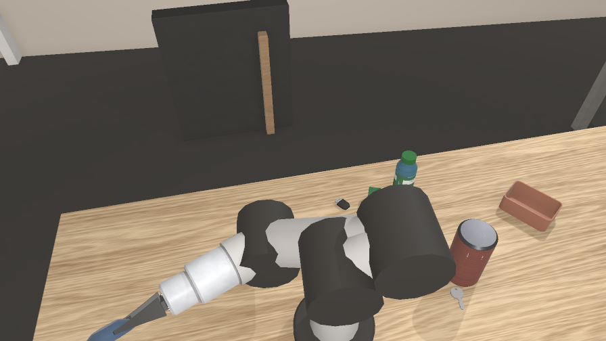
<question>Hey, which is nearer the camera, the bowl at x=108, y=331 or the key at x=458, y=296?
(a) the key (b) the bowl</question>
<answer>b</answer>
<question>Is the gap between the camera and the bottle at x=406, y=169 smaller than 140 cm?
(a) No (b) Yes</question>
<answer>b</answer>
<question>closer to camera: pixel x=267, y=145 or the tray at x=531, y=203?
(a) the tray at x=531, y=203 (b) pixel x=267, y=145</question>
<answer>a</answer>
